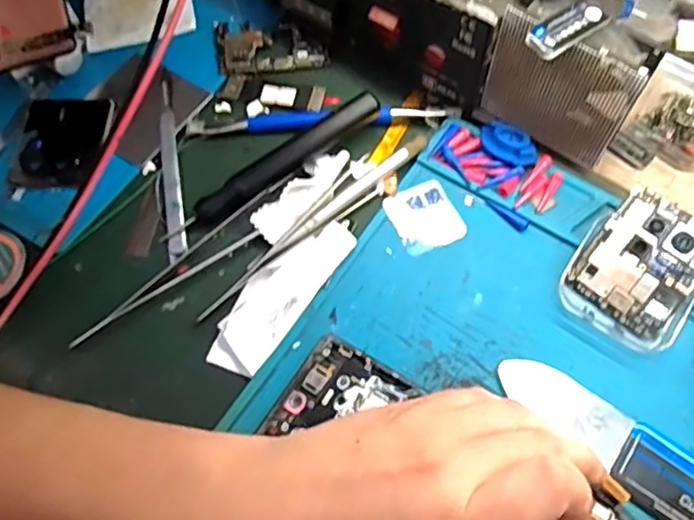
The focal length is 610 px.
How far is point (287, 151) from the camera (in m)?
0.344
